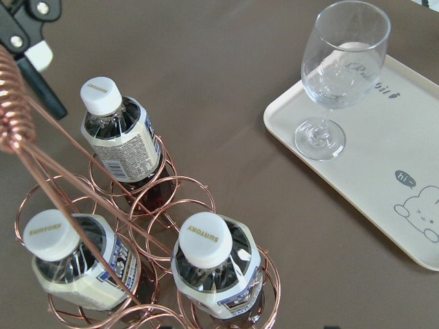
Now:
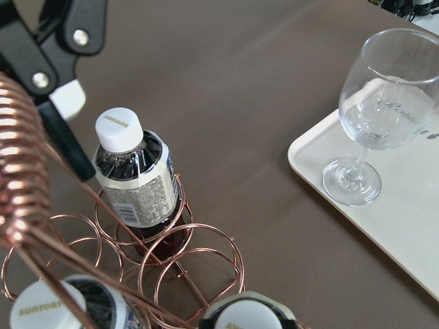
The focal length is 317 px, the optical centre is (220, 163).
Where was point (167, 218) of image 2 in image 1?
[152, 174]
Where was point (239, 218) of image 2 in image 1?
[219, 175]
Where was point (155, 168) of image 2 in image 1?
[134, 128]
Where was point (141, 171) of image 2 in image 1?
[123, 131]
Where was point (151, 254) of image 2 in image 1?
[141, 205]
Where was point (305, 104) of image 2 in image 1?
[281, 68]
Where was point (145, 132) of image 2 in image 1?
[125, 98]
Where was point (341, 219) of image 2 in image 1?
[310, 173]
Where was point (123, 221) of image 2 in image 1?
[114, 176]
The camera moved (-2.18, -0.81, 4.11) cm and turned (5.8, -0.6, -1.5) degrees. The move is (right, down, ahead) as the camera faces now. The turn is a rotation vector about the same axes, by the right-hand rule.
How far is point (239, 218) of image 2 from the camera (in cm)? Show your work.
Match in image 1: (219, 175)
Lens distortion: small
With the camera's turn undone = (219, 175) rotated by (-5.8, 0.6, 1.5) degrees = (222, 207)
Shift in x = 222 - 239 = -17 px
Pixels from centre = 222 - 220 = 2 px
Depth = (focal length · move right - pixels from centre · move ahead) / shift = (317 · (-2.18) - 2 · 4.11) / (-17) = (-691.06 - 8.22) / (-17) = -699.28 / (-17) = 41.1 cm
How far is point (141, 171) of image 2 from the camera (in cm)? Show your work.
Match in image 1: (123, 131)
Lens distortion: small
With the camera's turn undone = (123, 131) rotated by (-5.8, 0.6, 1.5) degrees = (128, 161)
Shift in x = 128 - 141 = -13 px
Pixels from centre = 128 - 220 = -92 px
Depth = (focal length · move right - pixels from centre · move ahead) / shift = (317 · (-2.18) - (-92) · 4.11) / (-13) = (-691.06 - (-378.12)) / (-13) = -312.94 / (-13) = 24.1 cm
